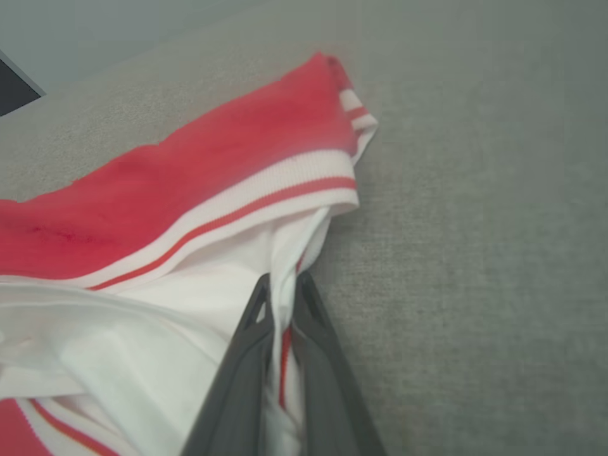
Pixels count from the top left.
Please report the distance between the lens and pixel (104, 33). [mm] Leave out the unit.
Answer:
549
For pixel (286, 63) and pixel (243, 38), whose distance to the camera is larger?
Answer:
pixel (243, 38)
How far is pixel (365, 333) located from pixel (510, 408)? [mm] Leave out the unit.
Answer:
35
